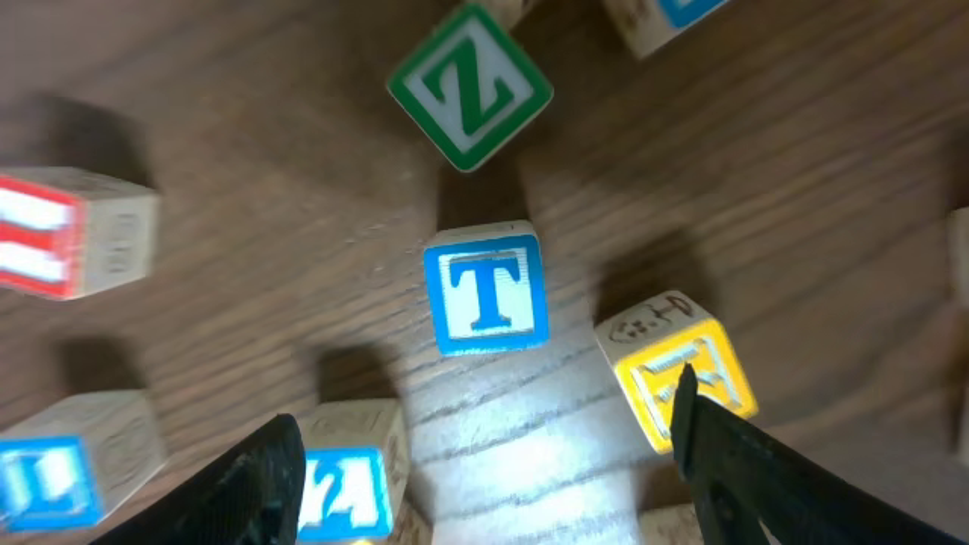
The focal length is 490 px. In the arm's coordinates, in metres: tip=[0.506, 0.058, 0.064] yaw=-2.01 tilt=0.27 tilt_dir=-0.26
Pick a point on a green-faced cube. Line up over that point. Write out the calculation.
Green-faced cube: pixel (473, 90)
Spot straight below the gripper: (490, 341)
Gap right in the image: about -0.004 m
Gap up in the image: about 0.073 m
Image right, in the arm's axes = (cos(yaw), sin(yaw)) = (cos(-2.01), sin(-2.01)) = (-0.425, -0.905)
Image up, in the arm's axes = (-sin(yaw), cos(yaw)) = (0.905, -0.425)
Move = gap right * image right + gap up * image up = -0.004 * (-0.425, -0.905) + 0.073 * (0.905, -0.425) = (0.068, -0.027) m
New position = tip + move = (0.506, 0.058) + (0.068, -0.027) = (0.574, 0.031) m
Distance to move = sqrt(0.068^2 + (-0.027)^2) = 0.073 m
Lined up to begin with (within 0.02 m)? 0.073 >= 0.02, so no
